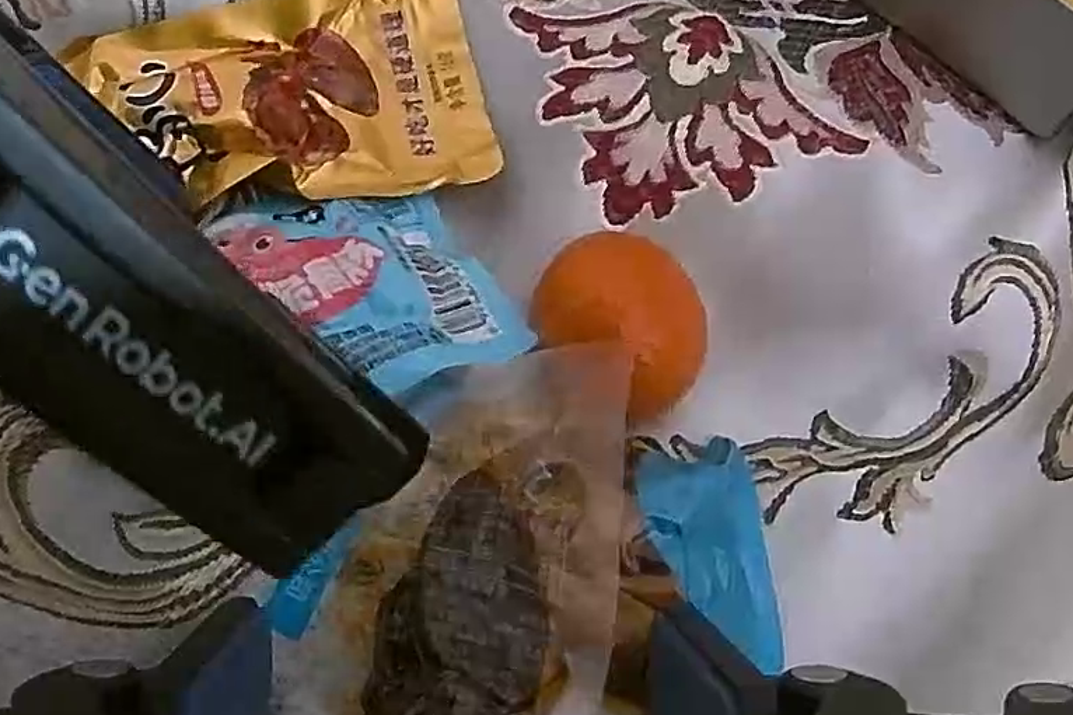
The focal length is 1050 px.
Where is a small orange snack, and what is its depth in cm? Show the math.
Position in the image: (605, 289)
Edge pixels: (557, 254), (696, 377)
Span in pixels = sqrt((696 - 557)^2 + (377 - 254)^2) = 186 px
Real span: about 3.8 cm
Depth = focal length * real span / span in pixels = 1050 * 3.8 / 186 = 21.5 cm
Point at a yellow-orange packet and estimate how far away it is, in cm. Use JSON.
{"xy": [349, 86], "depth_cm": 23.5}
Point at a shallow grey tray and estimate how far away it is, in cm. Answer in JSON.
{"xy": [972, 4], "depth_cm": 22.3}
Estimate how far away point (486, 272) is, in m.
0.22
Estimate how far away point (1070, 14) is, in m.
0.21
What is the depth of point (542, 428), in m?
0.19
